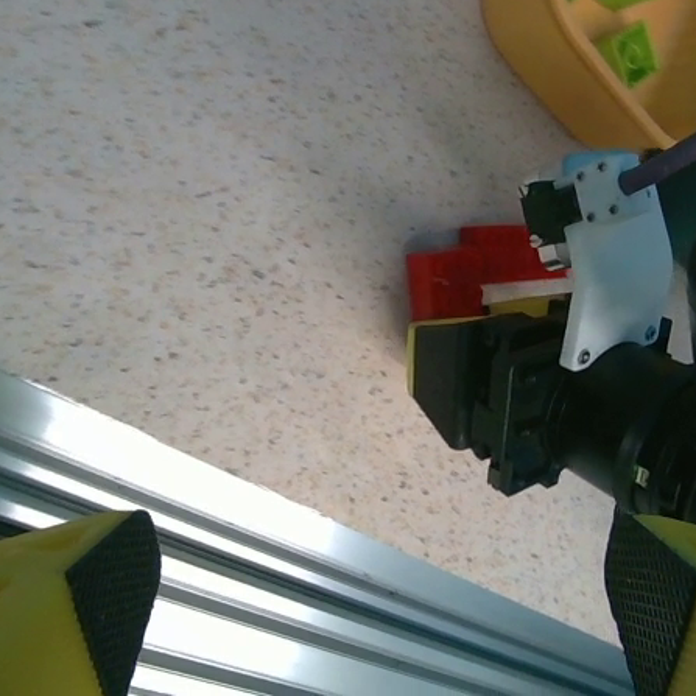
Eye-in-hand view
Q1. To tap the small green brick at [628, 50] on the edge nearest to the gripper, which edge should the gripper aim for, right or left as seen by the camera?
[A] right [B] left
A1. B

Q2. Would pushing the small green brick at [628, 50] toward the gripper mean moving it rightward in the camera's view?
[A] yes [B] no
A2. B

